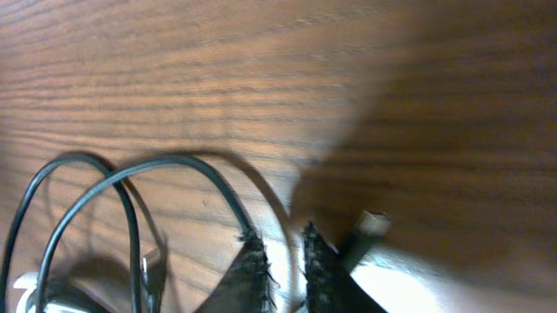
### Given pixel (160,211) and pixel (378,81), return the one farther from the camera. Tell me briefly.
The more distant is pixel (160,211).

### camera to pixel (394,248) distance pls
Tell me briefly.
Pixel (394,248) sits about 94 millimetres away.

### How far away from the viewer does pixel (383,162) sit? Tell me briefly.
About 91 millimetres from the camera.

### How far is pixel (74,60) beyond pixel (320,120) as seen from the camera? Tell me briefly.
54 millimetres more distance.

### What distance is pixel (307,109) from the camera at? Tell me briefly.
It's about 100 millimetres away.

